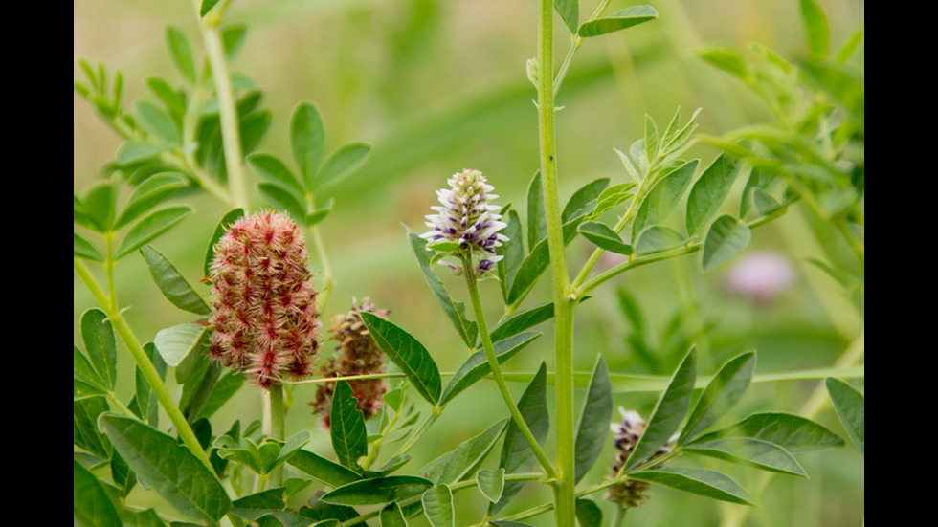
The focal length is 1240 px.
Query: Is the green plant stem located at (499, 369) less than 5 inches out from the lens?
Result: No
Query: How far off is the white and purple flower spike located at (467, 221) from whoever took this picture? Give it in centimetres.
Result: Roughly 24.9 centimetres
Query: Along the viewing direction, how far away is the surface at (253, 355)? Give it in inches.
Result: Roughly 9.9 inches
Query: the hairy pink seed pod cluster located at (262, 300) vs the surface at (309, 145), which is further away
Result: The surface at (309, 145)
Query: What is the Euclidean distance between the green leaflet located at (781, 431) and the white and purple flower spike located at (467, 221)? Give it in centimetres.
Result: Roughly 8.6 centimetres
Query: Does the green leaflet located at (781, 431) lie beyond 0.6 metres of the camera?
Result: No
